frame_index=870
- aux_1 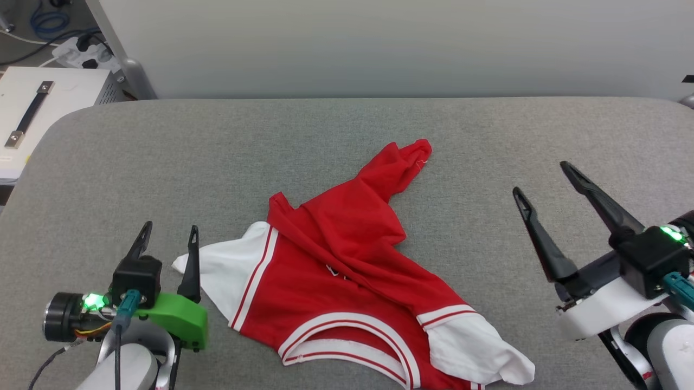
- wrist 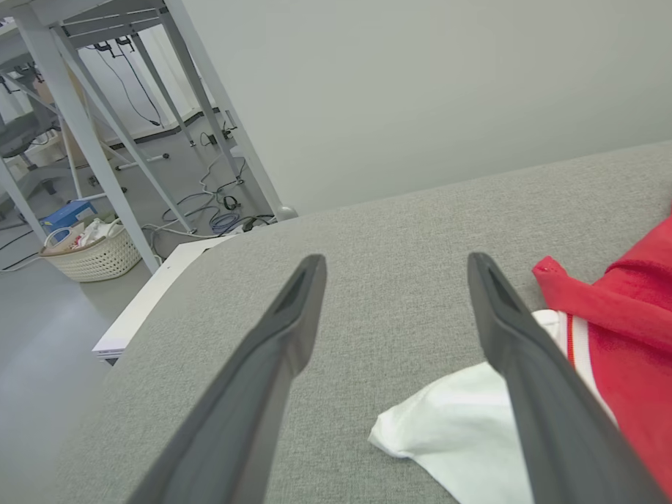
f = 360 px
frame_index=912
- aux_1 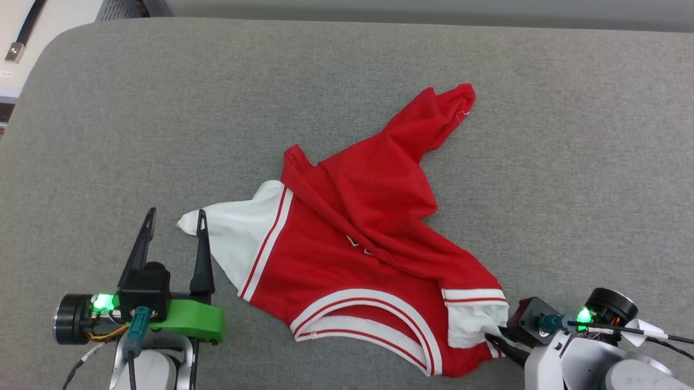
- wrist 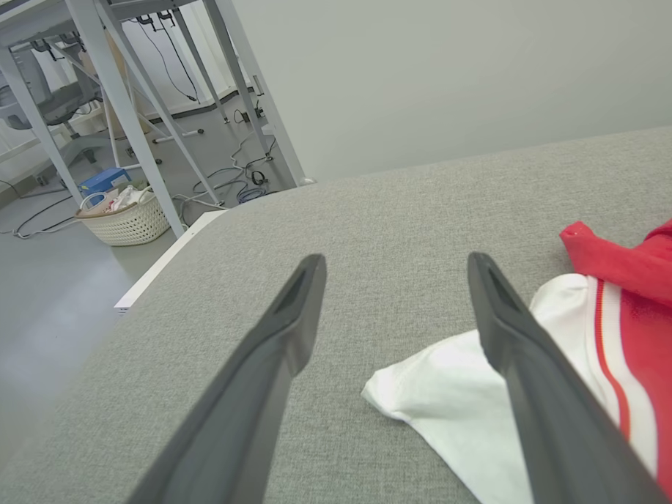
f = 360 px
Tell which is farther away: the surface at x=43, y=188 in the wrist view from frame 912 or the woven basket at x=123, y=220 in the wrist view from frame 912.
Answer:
The surface at x=43, y=188 in the wrist view from frame 912, it's more distant.
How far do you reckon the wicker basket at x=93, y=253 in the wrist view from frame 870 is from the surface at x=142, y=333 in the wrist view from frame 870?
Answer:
1.0 m or so.
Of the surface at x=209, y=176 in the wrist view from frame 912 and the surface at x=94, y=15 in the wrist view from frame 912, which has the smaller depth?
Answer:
Should be the surface at x=94, y=15 in the wrist view from frame 912.
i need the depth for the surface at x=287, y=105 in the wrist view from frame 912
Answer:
Looks like 0.7 m.
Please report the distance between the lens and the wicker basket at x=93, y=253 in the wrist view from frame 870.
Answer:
About 1.2 m.
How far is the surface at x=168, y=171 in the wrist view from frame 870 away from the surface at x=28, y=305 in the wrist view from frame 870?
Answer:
Approximately 1.0 m.
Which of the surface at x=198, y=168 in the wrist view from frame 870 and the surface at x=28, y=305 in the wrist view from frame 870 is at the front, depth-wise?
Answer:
It looks like the surface at x=28, y=305 in the wrist view from frame 870 is nearer.
